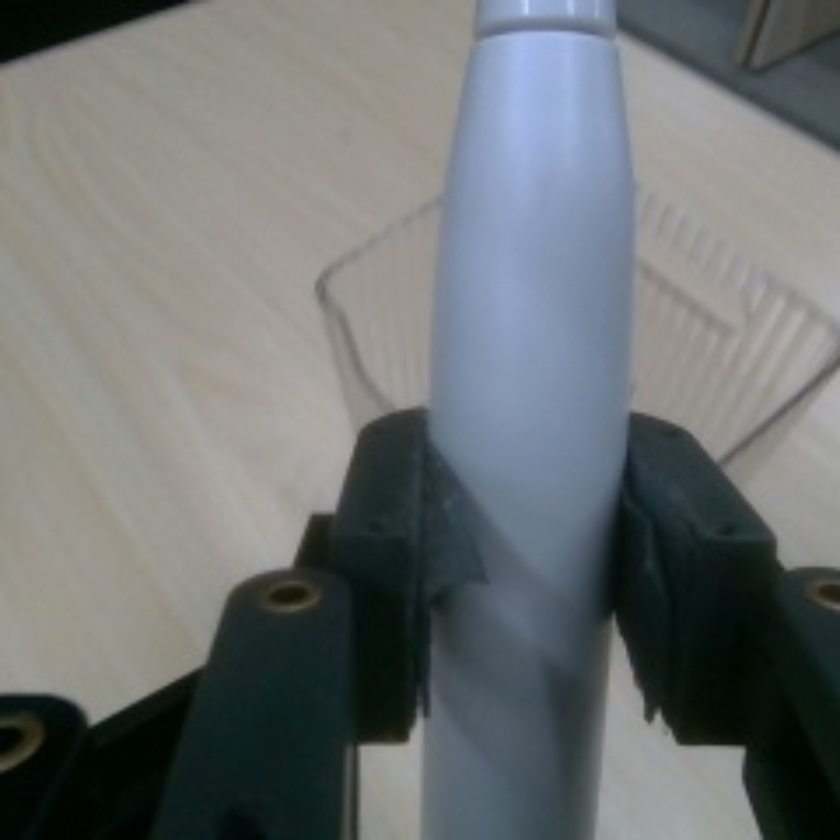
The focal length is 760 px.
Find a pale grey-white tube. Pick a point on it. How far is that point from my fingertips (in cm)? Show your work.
Where the fingertips would meet: pixel (507, 464), depth: about 11.2 cm
Pale grey-white tube: pixel (533, 299), depth: about 8.3 cm
Forward = object depth - fingertip depth = 8.3 - 11.2 = -2.9 cm
Right of the fingertips: about 0.1 cm
Down from the fingertips: about -2.0 cm
Total distance = sqrt(forward^2 + right^2 + down^2) = sqrt((-2.9)^2 + 0.1^2 + (-2.0)^2) = 3.5 cm
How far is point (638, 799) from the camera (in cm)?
22.9
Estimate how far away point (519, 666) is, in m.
0.09
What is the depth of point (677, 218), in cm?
20.6
